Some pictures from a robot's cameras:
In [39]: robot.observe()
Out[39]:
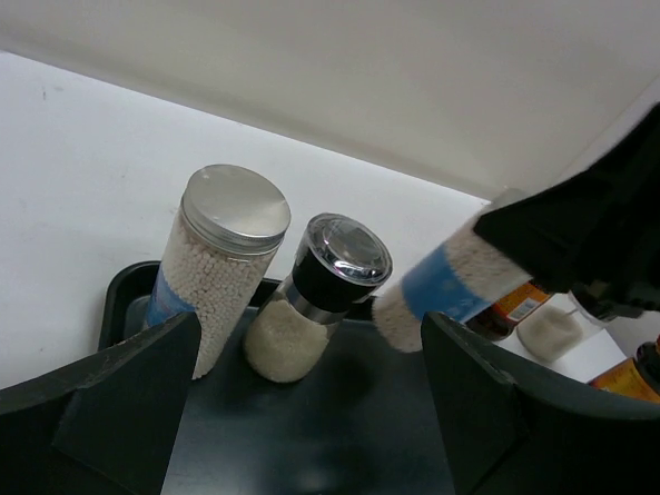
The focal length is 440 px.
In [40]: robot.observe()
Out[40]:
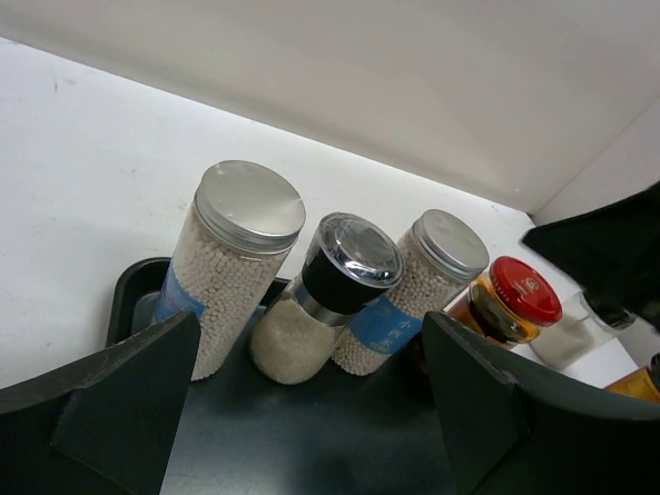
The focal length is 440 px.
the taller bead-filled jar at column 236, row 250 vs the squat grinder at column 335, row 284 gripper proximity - the taller bead-filled jar
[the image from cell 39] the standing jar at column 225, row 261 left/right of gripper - left
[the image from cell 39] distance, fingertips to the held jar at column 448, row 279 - 18 cm
